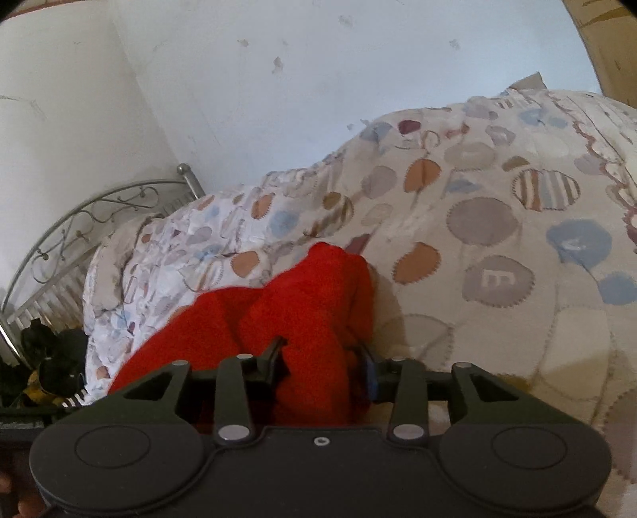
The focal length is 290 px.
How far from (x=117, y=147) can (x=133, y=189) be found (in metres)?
0.315

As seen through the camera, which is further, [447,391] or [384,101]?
[384,101]

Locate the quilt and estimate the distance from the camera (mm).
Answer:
(497, 247), 220 mm

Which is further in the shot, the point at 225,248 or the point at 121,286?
the point at 121,286

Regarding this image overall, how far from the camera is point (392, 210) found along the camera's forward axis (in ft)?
1.158

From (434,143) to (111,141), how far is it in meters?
1.809

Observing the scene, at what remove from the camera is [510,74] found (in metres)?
0.811

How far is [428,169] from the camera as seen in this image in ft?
1.178

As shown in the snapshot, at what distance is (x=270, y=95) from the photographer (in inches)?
50.37

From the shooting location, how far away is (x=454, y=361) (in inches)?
6.36

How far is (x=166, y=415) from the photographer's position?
0.059 meters

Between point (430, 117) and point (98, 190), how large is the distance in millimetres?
1624

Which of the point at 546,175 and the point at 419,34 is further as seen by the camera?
the point at 419,34

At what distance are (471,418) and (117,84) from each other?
91.12 inches

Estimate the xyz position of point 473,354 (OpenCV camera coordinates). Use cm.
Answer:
(9.1, 4.8, 15.7)

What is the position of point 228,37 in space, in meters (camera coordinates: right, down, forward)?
(-0.493, -1.246, 1.145)

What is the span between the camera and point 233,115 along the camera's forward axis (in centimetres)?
141.3

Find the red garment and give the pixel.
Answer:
(302,302)

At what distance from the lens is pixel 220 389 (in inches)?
2.85
